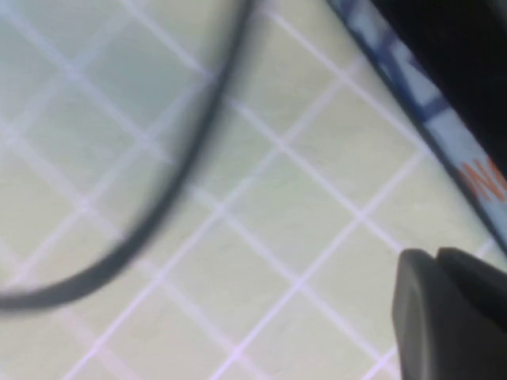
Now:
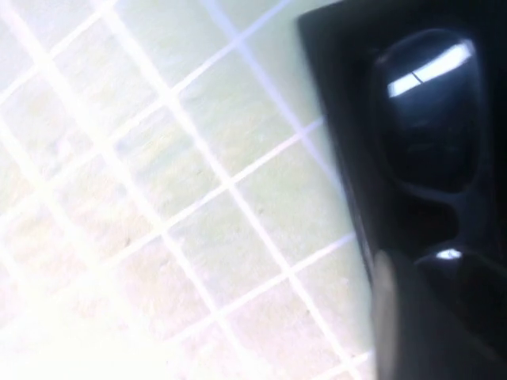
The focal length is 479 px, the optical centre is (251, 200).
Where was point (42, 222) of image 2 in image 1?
[93, 244]
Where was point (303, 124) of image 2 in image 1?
[340, 71]
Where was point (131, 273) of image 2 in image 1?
[202, 268]
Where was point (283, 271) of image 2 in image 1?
[355, 215]
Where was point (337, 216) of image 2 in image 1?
[396, 147]
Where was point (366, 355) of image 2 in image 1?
hidden
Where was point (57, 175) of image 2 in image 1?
[101, 189]
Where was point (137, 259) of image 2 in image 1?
[206, 251]
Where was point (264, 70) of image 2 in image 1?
[291, 32]
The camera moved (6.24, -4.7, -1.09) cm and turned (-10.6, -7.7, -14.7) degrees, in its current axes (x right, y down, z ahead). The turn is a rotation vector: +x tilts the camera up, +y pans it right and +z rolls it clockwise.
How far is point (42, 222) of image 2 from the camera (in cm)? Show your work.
In image 1: (93, 244)
Lens distortion: small
Corrected for the turn = (93, 244) rotated by (10.6, 7.7, 14.7) degrees = (166, 124)
Disparity in x = 166 − 42 = 124 px
Pixels from centre = 166 − 251 = -85 px
Depth = (focal length × move right − pixels from centre × move ahead) / disparity = (479 × 6.24 − (-85) × (-1.09)) / 124 = (2988.96 − 92.65) / 124 = 2896.31 / 124 = 23.4 cm
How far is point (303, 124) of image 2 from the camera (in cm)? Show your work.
In image 1: (340, 71)
Lens distortion: small
Corrected for the turn = (340, 71) rotated by (10.6, 7.7, 14.7) degrees = (463, 3)
Disparity in x = 463 − 303 = 160 px
Pixels from centre = 463 − 251 = 212 px
Depth = (focal length × move right − pixels from centre × move ahead) / disparity = (479 × 6.24 − 212 × (-1.09)) / 160 = (2988.96 − (-231.08)) / 160 = 3220.04 / 160 = 20.1 cm
